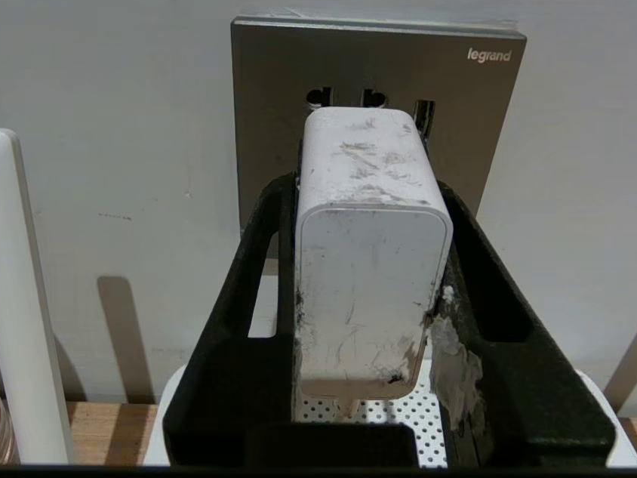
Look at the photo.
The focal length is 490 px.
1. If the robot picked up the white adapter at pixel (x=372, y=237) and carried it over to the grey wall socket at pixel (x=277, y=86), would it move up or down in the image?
up
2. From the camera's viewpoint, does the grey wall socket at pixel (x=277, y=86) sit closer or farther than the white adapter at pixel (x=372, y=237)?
farther
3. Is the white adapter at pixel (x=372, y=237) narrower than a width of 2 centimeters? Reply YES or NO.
NO
